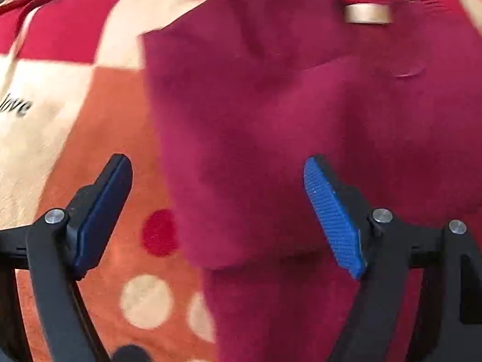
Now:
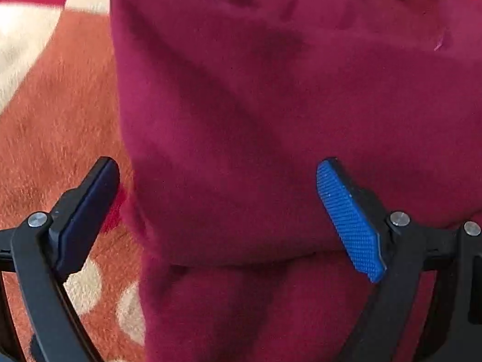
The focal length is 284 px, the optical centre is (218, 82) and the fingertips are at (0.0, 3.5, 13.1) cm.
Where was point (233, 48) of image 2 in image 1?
[251, 91]
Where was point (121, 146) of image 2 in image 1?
[169, 183]
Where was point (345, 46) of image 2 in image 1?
[339, 76]
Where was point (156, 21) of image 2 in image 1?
[189, 76]
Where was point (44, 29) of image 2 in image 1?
[78, 85]
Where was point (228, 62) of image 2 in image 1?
[250, 102]
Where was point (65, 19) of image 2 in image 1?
[99, 76]
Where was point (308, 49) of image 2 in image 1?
[310, 82]
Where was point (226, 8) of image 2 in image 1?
[242, 58]
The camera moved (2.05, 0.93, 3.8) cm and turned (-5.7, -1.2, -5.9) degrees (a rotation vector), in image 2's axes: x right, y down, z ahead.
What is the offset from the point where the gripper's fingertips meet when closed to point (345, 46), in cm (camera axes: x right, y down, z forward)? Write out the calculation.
Same point in image 1: (339, 76)
Lens distortion: too large to triangulate
Depth ≈ 16.0 cm
Right of the camera ≈ 7.8 cm
Down from the camera ≈ -2.2 cm
Offset = (right, down, depth) - fingertips = (7.8, -2.2, 16.0) - (0.0, 3.5, 13.1) = (7.8, -5.7, 2.9) cm
If I closed now, would that point be between the fingertips? no
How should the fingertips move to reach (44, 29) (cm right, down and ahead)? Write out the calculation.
Same point in image 1: (78, 85)
Lens distortion: too large to triangulate
Depth ≈ 18.6 cm
Right of the camera ≈ -13.4 cm
Down from the camera ≈ -4.1 cm
Offset = (right, down, depth) - fingertips = (-13.4, -4.1, 18.6) - (0.0, 3.5, 13.1) = (-13.4, -7.6, 5.5) cm
If I closed now, would that point be between the fingertips? no
